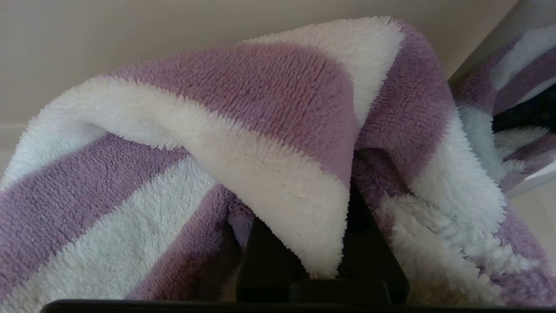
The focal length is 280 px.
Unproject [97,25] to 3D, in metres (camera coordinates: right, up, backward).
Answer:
(-0.083, 0.062, -0.128)

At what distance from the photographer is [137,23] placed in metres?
0.129

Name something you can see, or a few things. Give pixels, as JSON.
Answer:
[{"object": "towel", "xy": [243, 131]}]

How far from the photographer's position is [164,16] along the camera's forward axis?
0.128 m

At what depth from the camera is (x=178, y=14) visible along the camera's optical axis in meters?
0.128

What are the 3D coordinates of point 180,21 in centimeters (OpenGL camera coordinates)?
(-4.6, 6.5, -13.0)

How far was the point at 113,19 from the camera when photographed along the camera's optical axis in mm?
126

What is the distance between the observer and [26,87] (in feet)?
0.483

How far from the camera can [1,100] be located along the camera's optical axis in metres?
0.153

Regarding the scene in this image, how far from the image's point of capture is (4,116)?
16.3 centimetres

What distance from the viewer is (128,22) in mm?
128
